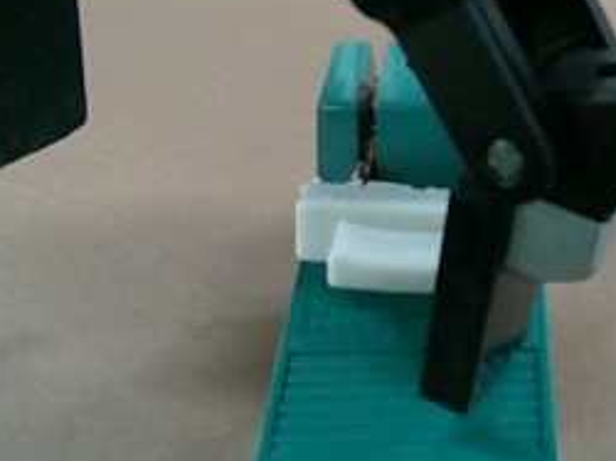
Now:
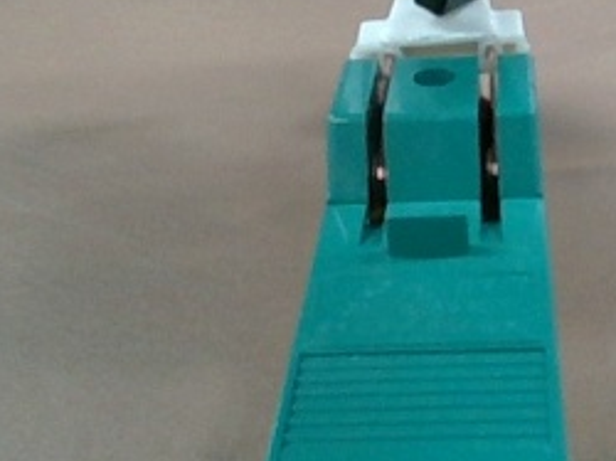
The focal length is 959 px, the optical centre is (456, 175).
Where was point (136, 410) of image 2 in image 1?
[122, 399]
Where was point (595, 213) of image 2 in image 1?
hidden
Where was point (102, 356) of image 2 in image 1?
[87, 342]
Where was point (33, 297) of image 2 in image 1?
[17, 280]
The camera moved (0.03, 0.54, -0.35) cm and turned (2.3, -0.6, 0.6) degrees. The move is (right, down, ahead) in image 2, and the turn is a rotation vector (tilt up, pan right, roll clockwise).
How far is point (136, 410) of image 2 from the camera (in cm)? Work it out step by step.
Same point in image 1: (122, 399)
Lens distortion: small
Without the rotation = (122, 399) rotated by (-2.3, 0.6, -0.6) degrees = (132, 443)
Shift in y = 443 − 410 = 33 px
Pixels from centre = 443 − 175 = 268 px
Depth = (focal length × move down − pixels from centre × move ahead) / shift = (959 × 0.54 − 268 × (-0.35)) / 33 = (517.86 − (-93.8)) / 33 = 611.66 / 33 = 18.5 cm
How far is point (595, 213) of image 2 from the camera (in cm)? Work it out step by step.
Same point in image 1: hidden, so can't triangulate
Estimated depth ≈ 23.4 cm
